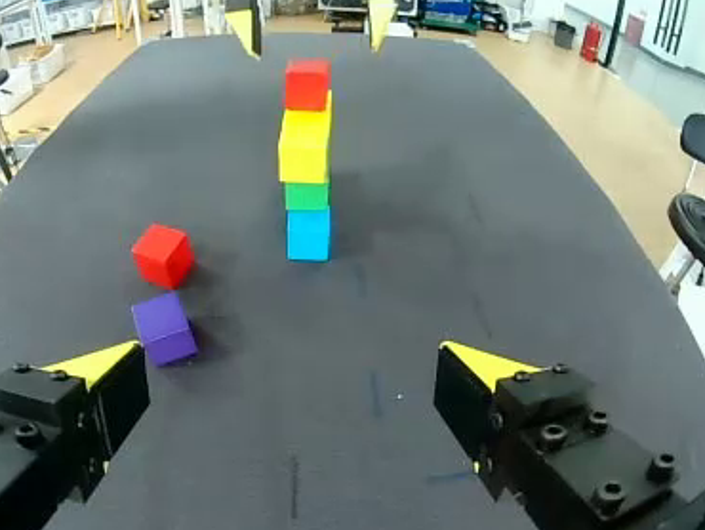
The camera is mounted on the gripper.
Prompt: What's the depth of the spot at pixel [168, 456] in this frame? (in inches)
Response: 7.4

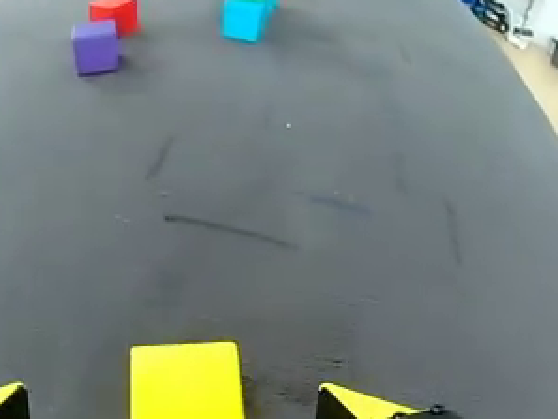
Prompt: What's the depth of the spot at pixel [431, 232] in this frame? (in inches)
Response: 7.8

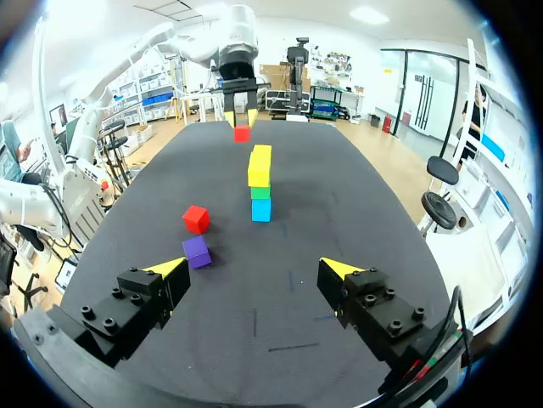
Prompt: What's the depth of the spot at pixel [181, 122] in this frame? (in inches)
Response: 133.2

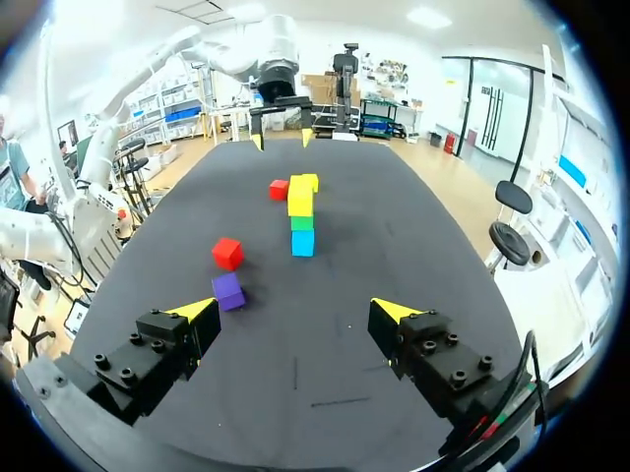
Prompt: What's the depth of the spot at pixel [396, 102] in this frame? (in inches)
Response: 137.4

